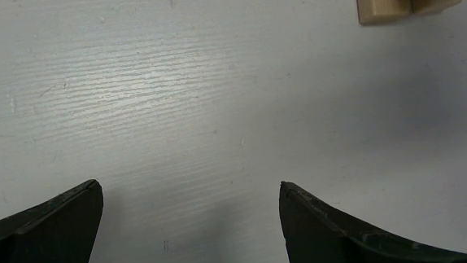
Q: Looking at this frame, how far are the fingertips from the small pale tan block @ <379, 5> in meters? A rough figure will do. Digits only.
A: 0.19
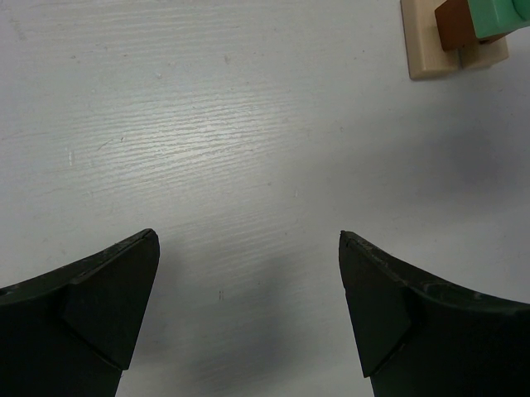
Q: Looking at this frame, how far are the fingertips from the small pale tan block @ <479, 55> in meters? A rough figure will do. Digits only.
A: 0.23
